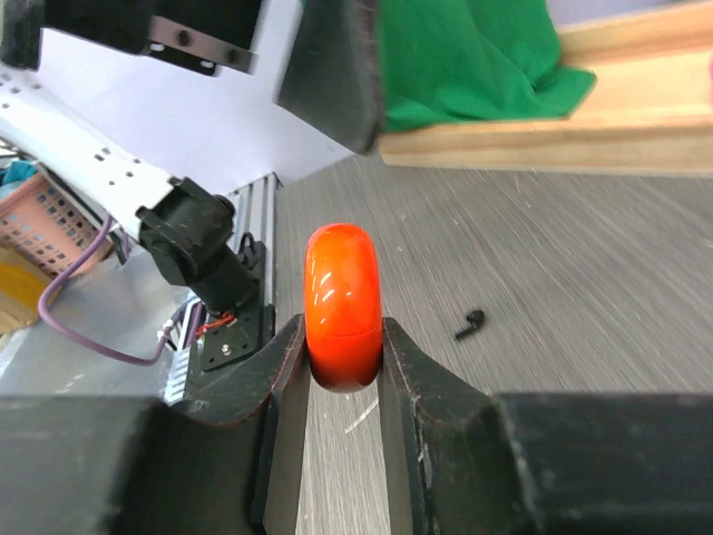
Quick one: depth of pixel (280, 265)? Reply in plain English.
It's about 54.6cm away.

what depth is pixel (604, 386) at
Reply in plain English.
About 28.1cm.

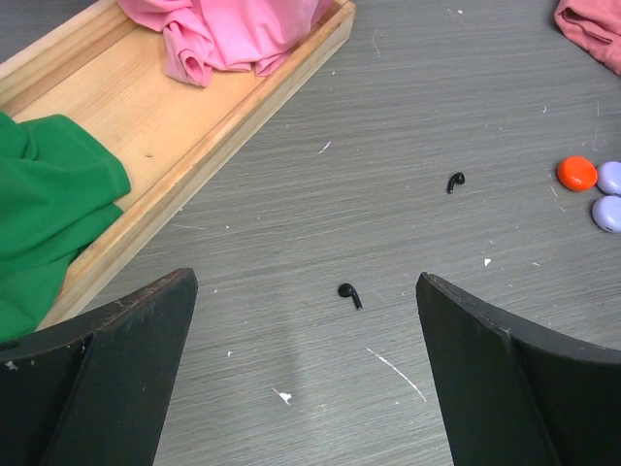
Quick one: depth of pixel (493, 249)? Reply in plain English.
It's about 45.8cm away.

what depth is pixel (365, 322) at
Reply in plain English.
About 40.6cm.

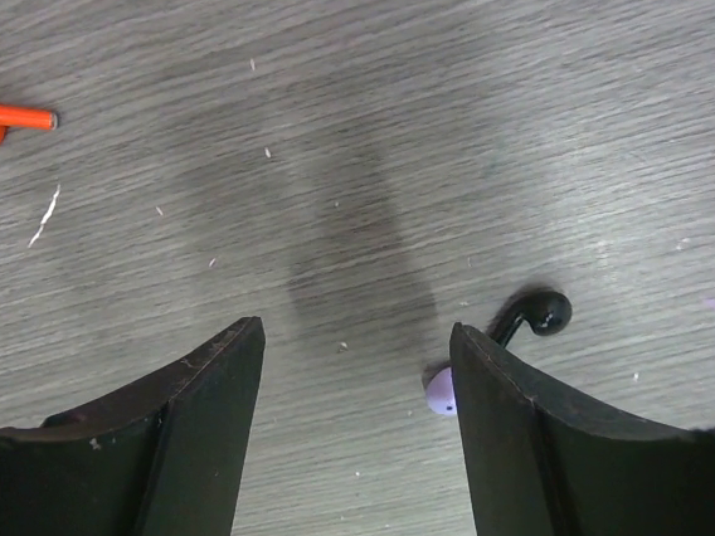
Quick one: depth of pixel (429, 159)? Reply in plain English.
It's about 15.7cm away.

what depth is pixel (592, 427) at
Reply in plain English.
About 7.0cm.

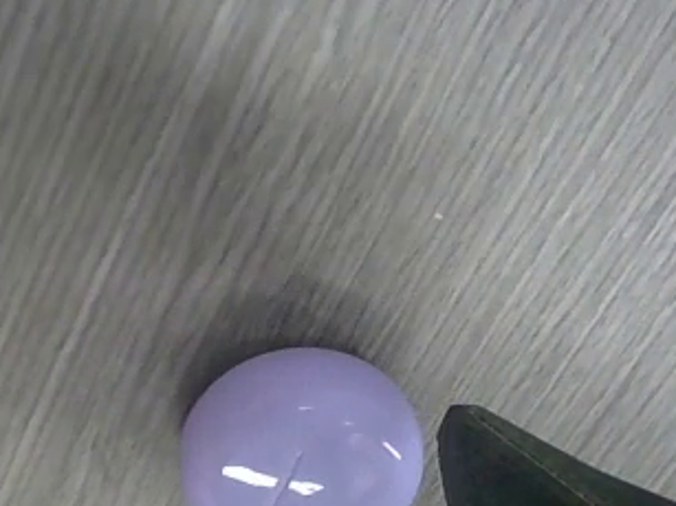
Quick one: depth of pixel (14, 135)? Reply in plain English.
It's about 14.8cm away.

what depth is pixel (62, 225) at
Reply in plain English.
About 15.6cm.

